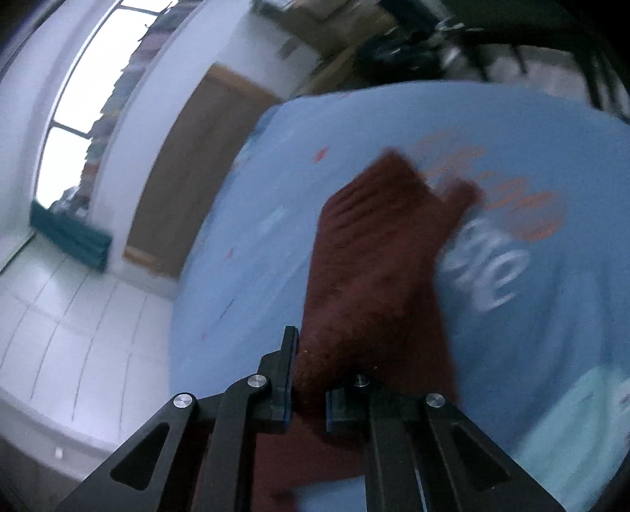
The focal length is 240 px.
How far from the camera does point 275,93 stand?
1.209 meters

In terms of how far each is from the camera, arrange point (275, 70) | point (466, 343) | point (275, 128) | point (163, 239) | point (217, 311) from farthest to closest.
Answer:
point (163, 239) > point (275, 70) > point (275, 128) > point (217, 311) > point (466, 343)

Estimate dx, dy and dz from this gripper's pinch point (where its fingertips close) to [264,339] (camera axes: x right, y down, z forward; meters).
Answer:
(-0.073, 0.073, 0.232)

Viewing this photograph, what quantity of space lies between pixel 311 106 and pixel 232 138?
2.734 feet

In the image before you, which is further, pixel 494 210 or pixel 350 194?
pixel 350 194

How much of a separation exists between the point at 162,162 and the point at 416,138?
60.36 inches

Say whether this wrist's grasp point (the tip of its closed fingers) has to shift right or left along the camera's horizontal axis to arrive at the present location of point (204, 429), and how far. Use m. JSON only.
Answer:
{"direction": "left", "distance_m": 0.034}

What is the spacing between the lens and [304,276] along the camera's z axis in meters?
0.333

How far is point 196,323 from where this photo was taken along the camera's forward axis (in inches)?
30.46

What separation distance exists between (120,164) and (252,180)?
3.814 ft

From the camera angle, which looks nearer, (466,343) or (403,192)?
(466,343)

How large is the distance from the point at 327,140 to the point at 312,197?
0.151m

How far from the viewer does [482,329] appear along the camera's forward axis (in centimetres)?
13.0

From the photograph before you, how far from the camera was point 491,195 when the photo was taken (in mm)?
151

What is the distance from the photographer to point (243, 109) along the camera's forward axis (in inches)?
47.41

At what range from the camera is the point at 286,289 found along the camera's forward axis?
36.2 centimetres

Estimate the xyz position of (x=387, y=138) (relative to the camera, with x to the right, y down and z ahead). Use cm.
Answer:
(10.8, -18.2, 29.1)

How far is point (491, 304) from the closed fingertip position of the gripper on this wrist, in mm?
122

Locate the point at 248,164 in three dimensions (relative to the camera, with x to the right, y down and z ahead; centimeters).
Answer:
(-28.6, -48.0, 102.7)

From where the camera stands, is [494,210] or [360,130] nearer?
[494,210]

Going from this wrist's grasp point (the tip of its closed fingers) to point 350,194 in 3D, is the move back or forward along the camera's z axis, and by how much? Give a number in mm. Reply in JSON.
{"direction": "forward", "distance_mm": 74}

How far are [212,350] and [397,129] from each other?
59.7 centimetres

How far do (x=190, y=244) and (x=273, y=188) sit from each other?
1.244 m

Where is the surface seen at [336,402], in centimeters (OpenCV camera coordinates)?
(0.8, 4.3, 6.9)

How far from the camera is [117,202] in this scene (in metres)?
1.263

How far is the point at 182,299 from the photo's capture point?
1210mm

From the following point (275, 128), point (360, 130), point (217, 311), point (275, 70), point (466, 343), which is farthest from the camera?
point (275, 70)
